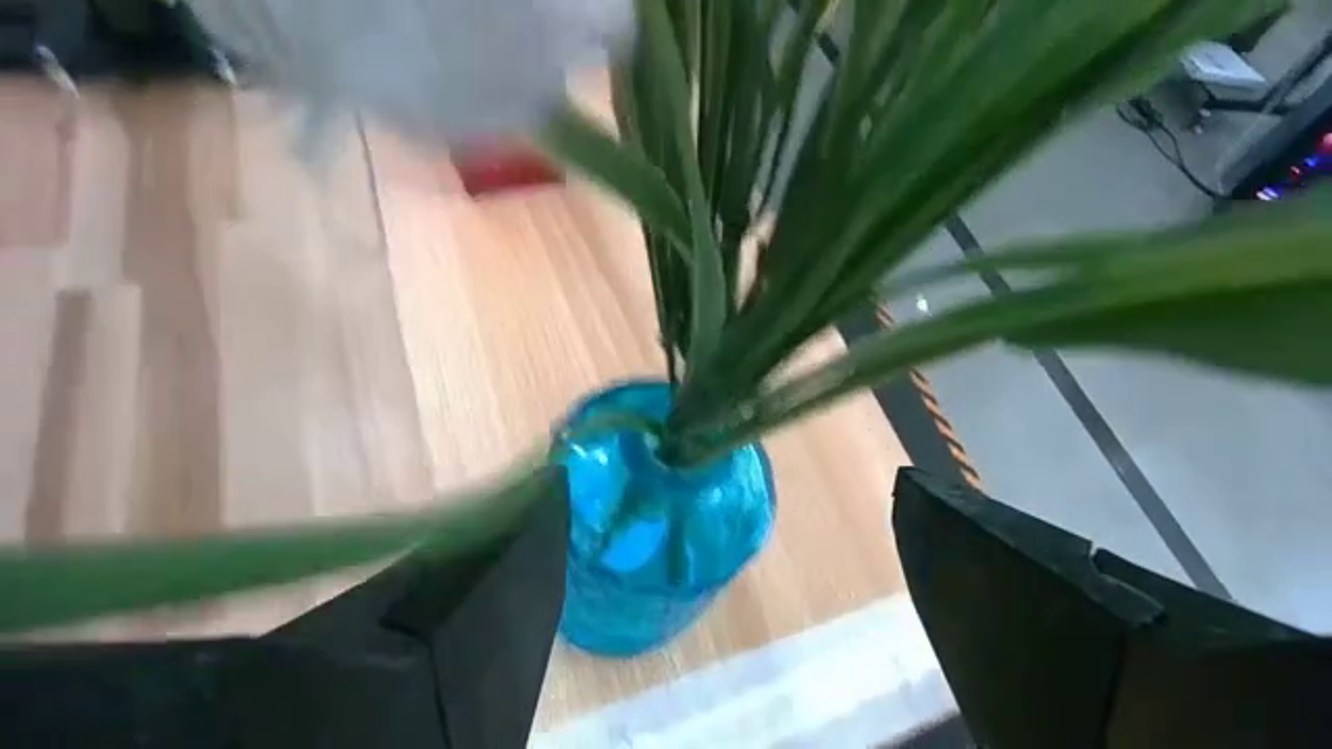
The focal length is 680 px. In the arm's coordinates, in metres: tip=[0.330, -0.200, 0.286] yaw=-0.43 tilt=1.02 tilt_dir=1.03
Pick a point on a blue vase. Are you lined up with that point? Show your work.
Blue vase: pixel (664, 517)
Going straight down, the gripper lands at: (631, 688)
Gap right in the picture ~ -0.004 m
Gap up in the picture ~ 0.025 m
Picture right, in the arm's axes = (cos(yaw), sin(yaw)) = (cos(-0.43), sin(-0.43)) = (0.909, -0.417)
Picture up, in the arm's axes = (-sin(yaw), cos(yaw)) = (0.417, 0.909)
Move = gap right * picture right + gap up * picture up = -0.004 * (0.909, -0.417) + 0.025 * (0.417, 0.909) = (0.007, 0.024) m
Goal = tip + move = (0.330, -0.200) + (0.007, 0.024) = (0.337, -0.176) m
Length of the move = sqrt(0.007**2 + 0.024**2) = 0.025 m
Lined up (within 0.02 m)? 0.025 >= 0.02, so no
